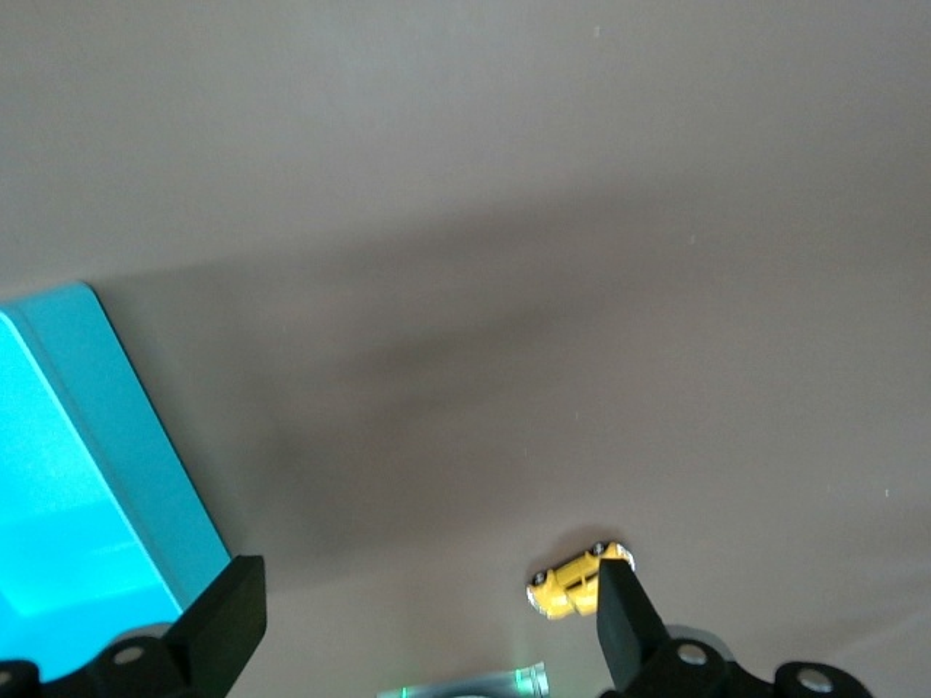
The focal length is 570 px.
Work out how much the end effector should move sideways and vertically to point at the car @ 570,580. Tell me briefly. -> Shift 11.0 cm to the right and 19.7 cm down.
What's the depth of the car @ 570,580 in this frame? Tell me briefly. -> That's 56.1 cm.
